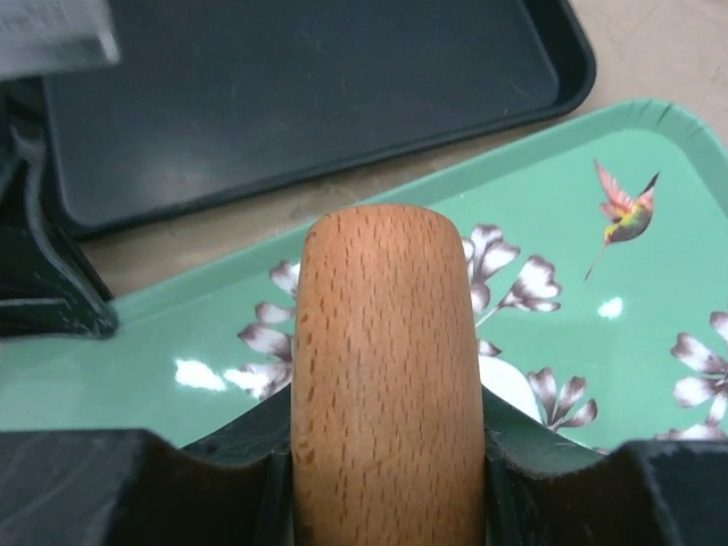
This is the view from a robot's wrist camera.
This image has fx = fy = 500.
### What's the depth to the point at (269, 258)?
Looks like 28.0 centimeters.

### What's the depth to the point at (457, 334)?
Looks like 9.0 centimeters.

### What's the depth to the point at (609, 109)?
Looks like 28.9 centimeters.

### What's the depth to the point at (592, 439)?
Looks like 24.6 centimeters.

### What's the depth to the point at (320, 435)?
Looks like 8.1 centimeters.

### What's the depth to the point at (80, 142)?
Looks like 30.7 centimeters.

